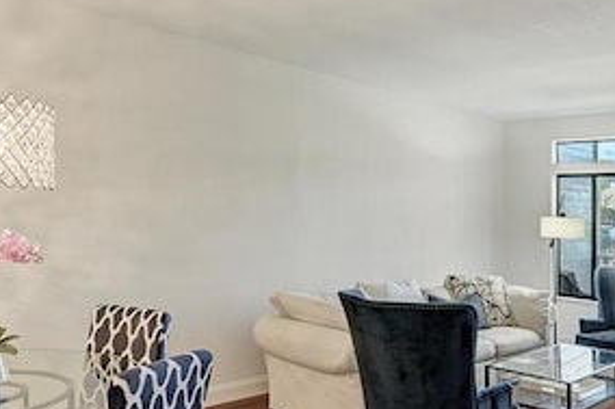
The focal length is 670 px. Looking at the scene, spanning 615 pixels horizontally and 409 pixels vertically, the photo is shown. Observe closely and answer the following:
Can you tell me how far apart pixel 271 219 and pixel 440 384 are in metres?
2.64

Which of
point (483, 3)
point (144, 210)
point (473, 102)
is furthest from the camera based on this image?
point (473, 102)

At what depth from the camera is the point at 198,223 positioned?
4.97 metres

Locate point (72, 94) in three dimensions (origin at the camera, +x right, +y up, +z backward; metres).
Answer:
(-1.46, 0.68, -4.33)

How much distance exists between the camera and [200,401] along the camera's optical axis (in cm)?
235

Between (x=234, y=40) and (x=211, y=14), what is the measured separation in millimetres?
585

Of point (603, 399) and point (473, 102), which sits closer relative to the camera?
point (603, 399)

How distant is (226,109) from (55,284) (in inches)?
72.0

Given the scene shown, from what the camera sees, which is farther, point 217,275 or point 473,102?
point 473,102

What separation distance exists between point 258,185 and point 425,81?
6.09 feet

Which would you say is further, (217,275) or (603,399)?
(217,275)

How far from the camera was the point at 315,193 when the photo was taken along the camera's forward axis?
19.1 ft

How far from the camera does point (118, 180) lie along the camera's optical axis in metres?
4.53

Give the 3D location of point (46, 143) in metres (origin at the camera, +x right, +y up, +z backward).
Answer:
(-1.09, 0.24, -2.90)

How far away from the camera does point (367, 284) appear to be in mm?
5302

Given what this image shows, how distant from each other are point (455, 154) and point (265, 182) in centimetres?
284

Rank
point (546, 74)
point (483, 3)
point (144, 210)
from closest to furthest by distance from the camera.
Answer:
point (483, 3) < point (144, 210) < point (546, 74)

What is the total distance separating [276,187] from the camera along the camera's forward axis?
18.0 feet

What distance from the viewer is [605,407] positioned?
4.87 metres

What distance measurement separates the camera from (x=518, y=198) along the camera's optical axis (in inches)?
312

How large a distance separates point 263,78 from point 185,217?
1.33 m

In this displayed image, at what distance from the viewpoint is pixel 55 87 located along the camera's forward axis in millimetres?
4259

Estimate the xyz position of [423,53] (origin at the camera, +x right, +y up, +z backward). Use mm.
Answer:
(882, 1127, -5097)
